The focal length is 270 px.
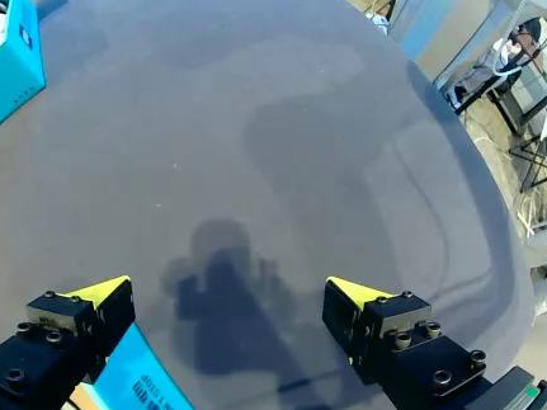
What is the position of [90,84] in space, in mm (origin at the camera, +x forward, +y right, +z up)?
(331, -294, 195)

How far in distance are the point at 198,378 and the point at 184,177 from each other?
10.17 inches

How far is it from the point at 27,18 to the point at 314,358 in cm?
81.6

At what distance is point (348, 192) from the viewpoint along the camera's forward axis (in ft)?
1.151

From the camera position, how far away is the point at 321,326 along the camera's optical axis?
0.308m

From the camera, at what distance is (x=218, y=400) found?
0.268 m

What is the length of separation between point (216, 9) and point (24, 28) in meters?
0.402

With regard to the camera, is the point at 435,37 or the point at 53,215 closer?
the point at 53,215

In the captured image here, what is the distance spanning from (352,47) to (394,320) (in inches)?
19.02

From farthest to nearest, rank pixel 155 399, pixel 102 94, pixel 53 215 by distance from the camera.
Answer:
pixel 102 94, pixel 53 215, pixel 155 399

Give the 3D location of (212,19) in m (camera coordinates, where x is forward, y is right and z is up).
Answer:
(0.392, -0.099, 0.334)

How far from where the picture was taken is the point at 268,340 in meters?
0.295

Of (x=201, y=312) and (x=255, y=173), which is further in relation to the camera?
(x=255, y=173)

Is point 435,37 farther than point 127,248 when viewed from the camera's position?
Yes

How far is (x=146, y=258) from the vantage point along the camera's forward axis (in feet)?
0.964

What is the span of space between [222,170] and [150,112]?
0.140 metres

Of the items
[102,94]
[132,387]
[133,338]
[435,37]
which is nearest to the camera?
[132,387]

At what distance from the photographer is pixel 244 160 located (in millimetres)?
339

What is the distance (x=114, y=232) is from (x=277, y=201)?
0.210m

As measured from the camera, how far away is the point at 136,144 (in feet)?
1.057

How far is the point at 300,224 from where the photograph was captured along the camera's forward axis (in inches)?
13.06

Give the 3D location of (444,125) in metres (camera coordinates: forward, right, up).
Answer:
(0.412, 0.327, 0.136)

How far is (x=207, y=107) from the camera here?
349 mm
